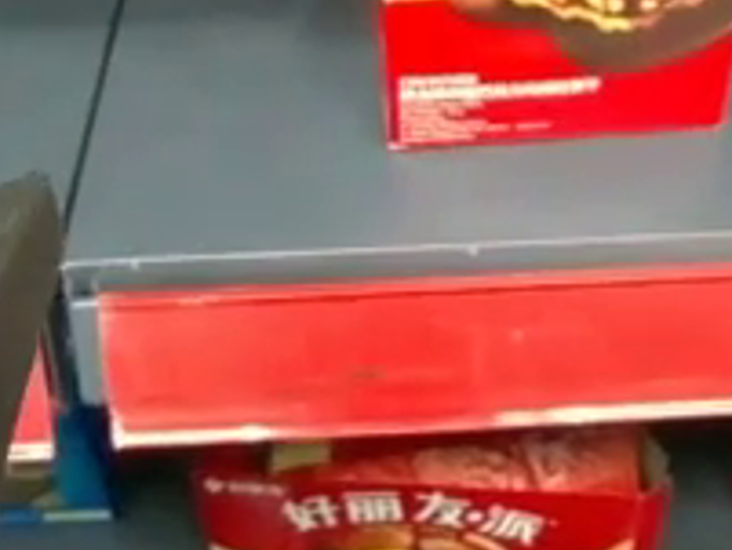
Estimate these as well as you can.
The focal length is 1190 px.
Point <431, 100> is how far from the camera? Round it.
Maybe 13 inches.
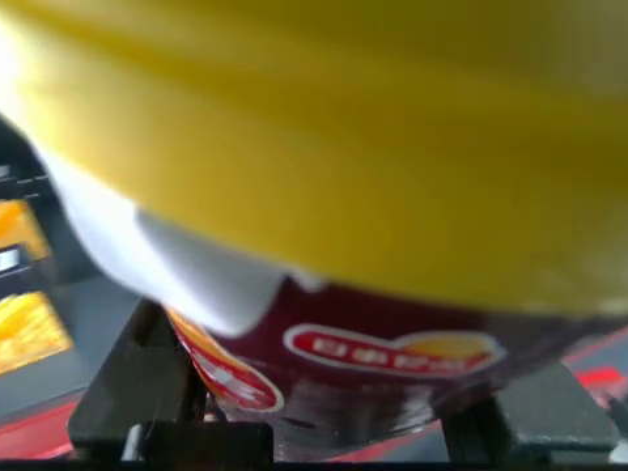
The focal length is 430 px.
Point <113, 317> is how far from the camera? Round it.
Maybe 15 inches.
